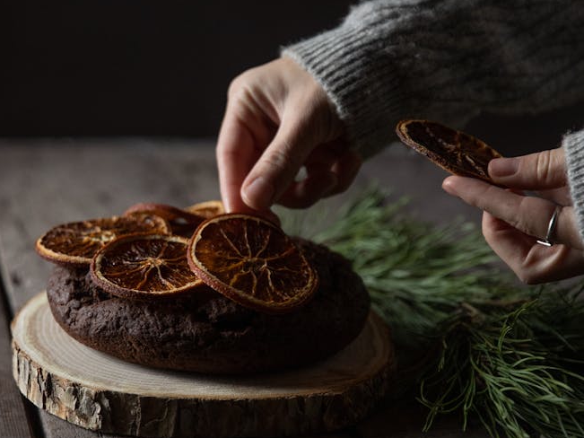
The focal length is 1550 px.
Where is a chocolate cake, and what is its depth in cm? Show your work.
Location: (216, 322)
Opposite edges: (58, 322), (364, 322)
Size in the image = 364 - 58 = 306 px
True size ~ 17.0 cm
Distance = focal length * true size / size in the image = 1550 * 17.0 / 306 = 86.1 cm
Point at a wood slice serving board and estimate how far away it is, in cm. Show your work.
Location: (196, 395)
Opposite edges: (14, 376), (380, 398)
Size in the image = sqrt((380 - 14)**2 + (398 - 376)**2) = 367 px
True size ~ 20.0 cm
Distance = focal length * true size / size in the image = 1550 * 20.0 / 367 = 84.5 cm
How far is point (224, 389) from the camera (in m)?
0.842
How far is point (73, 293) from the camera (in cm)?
88.6
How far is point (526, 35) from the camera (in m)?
1.023
